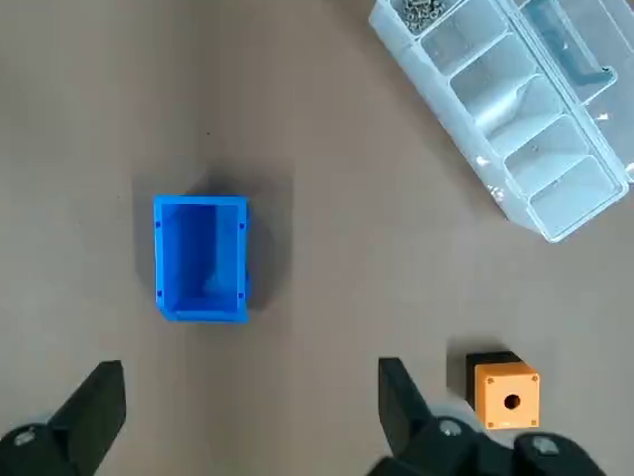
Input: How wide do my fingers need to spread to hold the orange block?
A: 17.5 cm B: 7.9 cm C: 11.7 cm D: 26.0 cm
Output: B
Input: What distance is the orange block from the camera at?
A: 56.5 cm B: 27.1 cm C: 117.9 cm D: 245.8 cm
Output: A
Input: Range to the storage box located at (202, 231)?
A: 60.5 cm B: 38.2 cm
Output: A
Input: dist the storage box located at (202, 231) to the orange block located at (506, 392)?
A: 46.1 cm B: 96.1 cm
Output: A
